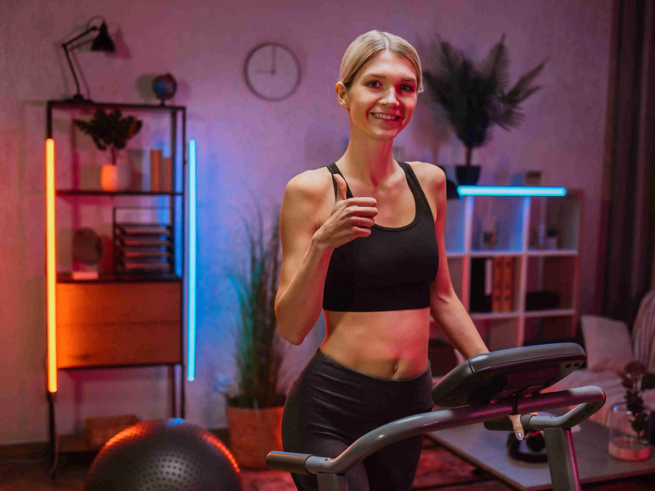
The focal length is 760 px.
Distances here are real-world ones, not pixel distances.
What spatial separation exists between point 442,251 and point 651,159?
133 inches

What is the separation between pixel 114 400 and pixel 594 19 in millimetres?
3623

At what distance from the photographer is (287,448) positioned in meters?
1.54

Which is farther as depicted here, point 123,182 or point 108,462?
point 123,182

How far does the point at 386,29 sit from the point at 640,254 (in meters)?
2.01

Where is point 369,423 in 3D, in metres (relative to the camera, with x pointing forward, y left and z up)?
(1.48, -0.08, -0.35)

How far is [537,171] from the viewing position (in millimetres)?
4457

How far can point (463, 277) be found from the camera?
13.8 feet

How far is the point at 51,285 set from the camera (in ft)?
11.4

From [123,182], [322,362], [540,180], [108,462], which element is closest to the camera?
[322,362]

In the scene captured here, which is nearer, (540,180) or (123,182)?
(123,182)

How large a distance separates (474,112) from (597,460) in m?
2.00

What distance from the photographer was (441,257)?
64.0 inches

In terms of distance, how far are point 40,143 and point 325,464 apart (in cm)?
304

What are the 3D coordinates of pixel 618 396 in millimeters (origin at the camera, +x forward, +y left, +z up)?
(3620, -1405, -731)

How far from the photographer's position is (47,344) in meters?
3.71

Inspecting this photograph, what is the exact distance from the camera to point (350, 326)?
1498 mm

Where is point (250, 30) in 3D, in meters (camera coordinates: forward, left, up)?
(4.02, 0.41, 1.14)

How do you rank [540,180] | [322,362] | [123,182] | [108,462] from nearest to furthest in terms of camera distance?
[322,362] → [108,462] → [123,182] → [540,180]

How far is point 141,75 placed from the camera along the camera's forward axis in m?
3.90

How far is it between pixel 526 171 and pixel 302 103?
1.44m

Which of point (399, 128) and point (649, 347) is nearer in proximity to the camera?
point (399, 128)

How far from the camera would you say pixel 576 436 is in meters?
3.20
